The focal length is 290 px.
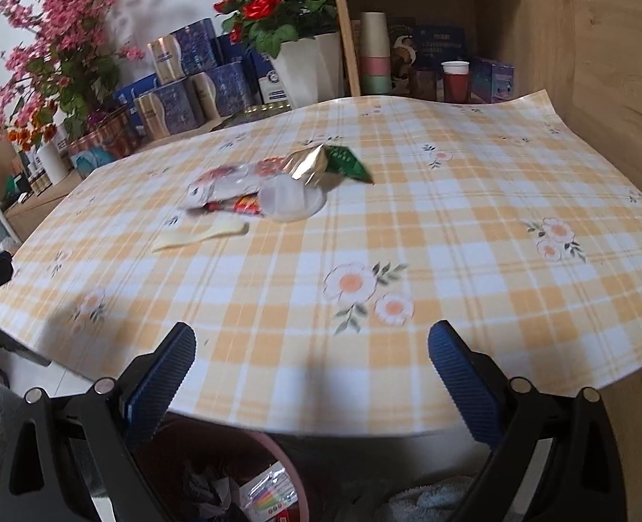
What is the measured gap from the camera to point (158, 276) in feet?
0.83

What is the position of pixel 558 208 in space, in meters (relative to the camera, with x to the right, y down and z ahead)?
(0.259, -0.052, 0.235)

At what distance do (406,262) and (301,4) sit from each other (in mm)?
538

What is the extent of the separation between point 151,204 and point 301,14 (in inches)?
17.96

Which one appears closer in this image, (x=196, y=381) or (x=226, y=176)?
(x=196, y=381)

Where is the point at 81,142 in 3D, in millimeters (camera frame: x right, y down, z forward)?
(-758, -362, 627)

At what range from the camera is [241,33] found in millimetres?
511

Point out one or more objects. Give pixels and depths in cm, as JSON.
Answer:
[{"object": "pink bin", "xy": [284, 456], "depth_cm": 25.6}]

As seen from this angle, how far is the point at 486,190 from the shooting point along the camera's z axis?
0.27m

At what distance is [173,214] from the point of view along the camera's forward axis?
1.100ft

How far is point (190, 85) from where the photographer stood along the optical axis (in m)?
0.70

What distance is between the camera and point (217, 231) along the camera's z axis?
289 mm

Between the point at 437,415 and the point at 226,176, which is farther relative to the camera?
the point at 226,176

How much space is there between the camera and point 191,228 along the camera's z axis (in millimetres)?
304

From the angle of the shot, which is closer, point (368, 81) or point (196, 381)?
point (196, 381)

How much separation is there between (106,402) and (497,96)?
0.83 m

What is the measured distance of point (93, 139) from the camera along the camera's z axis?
2.056ft

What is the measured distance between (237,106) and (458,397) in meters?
0.90
